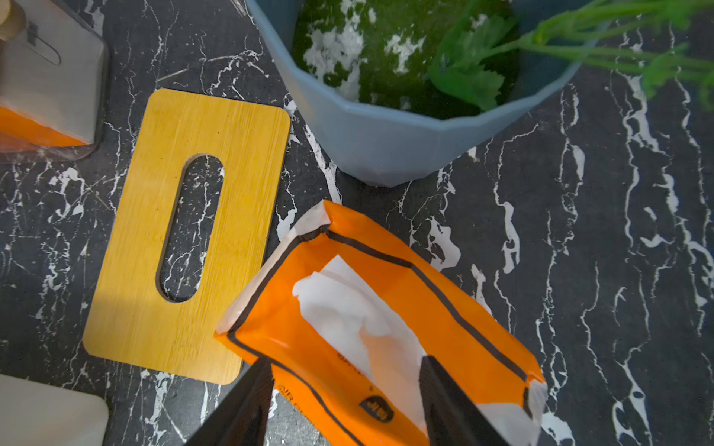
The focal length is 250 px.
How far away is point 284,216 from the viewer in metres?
0.20

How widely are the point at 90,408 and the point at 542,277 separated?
349 mm

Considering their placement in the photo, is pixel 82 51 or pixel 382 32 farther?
pixel 82 51

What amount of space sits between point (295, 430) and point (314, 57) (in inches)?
9.22

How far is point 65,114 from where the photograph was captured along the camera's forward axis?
0.19 meters

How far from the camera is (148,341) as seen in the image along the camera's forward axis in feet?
0.63

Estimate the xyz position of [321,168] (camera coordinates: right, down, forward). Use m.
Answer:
(-0.021, -0.045, 0.209)

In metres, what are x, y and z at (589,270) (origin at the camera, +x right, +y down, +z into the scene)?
(0.189, 0.032, 0.193)

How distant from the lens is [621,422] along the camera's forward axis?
180 mm

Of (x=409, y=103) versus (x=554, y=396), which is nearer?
(x=409, y=103)

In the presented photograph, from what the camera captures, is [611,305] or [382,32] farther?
[611,305]

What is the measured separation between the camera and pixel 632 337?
0.19 meters

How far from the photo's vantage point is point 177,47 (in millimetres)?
226

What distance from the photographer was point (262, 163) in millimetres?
208

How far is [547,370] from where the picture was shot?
0.18 m

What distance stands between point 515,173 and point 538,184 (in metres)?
0.02

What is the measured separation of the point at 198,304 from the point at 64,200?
14.6 cm
